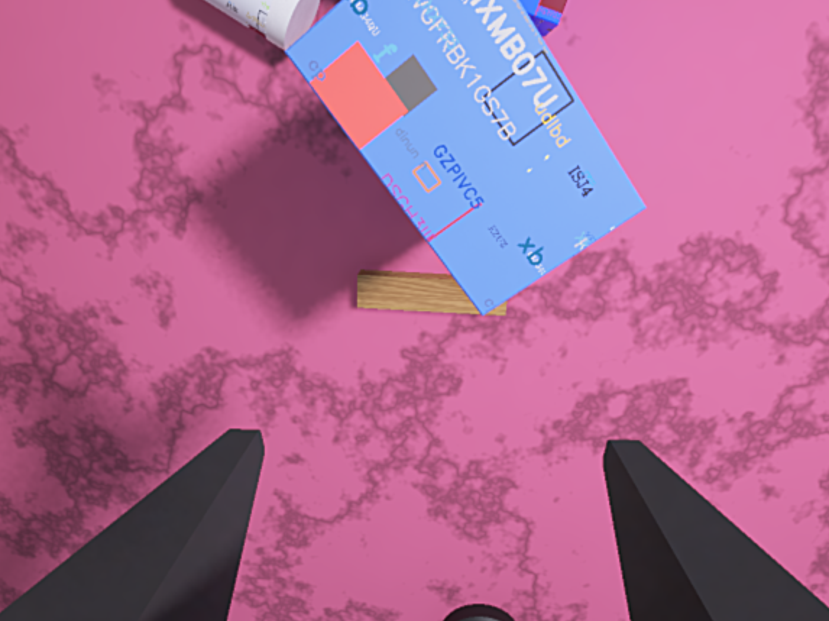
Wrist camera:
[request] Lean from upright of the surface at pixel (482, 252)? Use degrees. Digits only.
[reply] 90
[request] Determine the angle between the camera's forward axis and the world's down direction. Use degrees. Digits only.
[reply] 21
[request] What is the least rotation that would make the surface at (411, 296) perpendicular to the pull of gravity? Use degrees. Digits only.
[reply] 0
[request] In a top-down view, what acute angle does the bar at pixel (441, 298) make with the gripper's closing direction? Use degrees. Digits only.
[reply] 1
